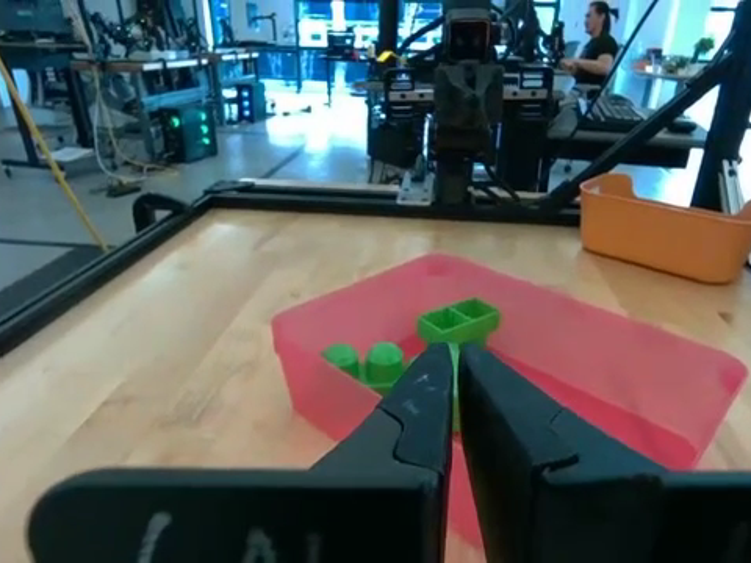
How far is the green block at 462,322 from where the picture was taken?
=> 401 millimetres
What is the length of the green block at 462,322 at its widest or tallest, whichever is longer?
=> 67 millimetres
Could you estimate how far the orange tray at 692,243 is from the camera?
=> 556 millimetres
